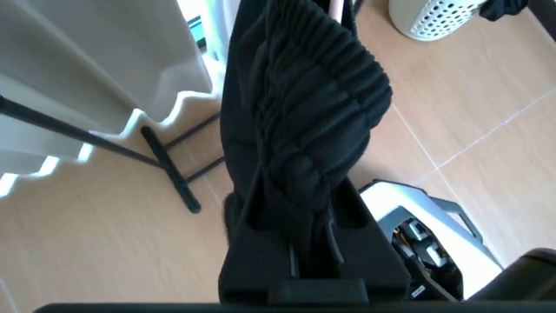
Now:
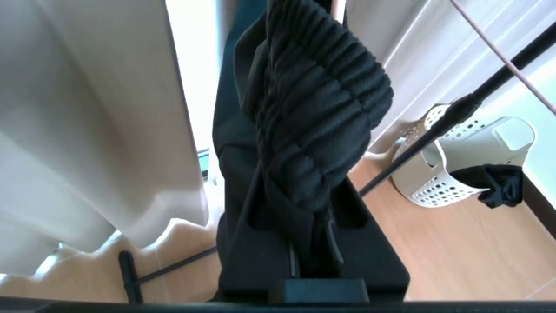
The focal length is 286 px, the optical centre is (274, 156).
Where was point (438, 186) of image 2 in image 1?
[436, 8]
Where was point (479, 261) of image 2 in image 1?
[478, 84]
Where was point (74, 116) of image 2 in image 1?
out of view
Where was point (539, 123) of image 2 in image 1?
out of view
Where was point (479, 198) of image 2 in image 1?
[481, 13]
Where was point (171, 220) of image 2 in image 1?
[179, 93]
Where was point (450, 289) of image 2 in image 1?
[448, 113]
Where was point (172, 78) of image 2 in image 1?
out of view
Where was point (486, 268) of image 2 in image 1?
[486, 90]
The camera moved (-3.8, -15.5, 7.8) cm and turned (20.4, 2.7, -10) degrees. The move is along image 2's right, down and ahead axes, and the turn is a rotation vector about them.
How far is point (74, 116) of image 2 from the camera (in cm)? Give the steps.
Match in image 1: out of view, so can't triangulate
Depth ≈ 43.8 cm
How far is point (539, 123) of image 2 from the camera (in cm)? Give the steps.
Match in image 1: out of view, so can't triangulate
Depth ≈ 124.5 cm
